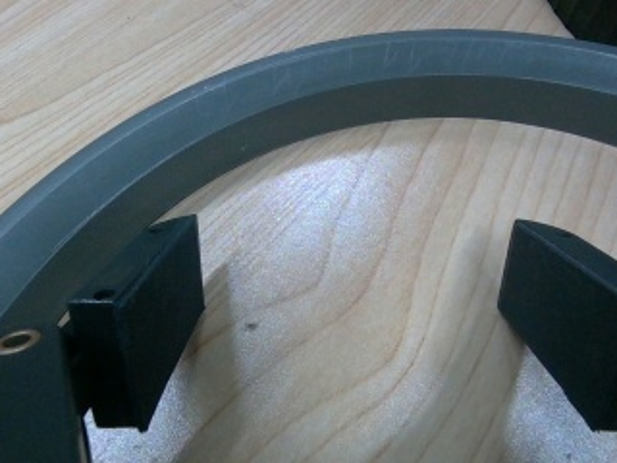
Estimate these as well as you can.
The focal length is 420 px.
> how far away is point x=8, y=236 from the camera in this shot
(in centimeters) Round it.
9
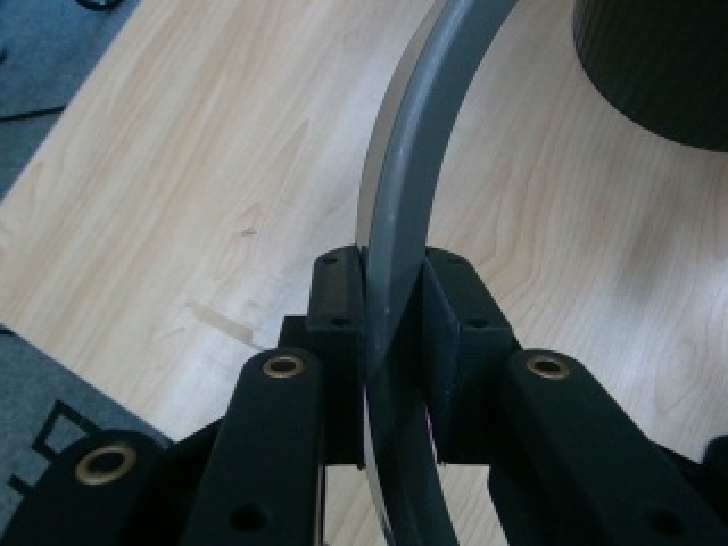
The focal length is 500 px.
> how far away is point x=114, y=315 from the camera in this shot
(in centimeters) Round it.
34
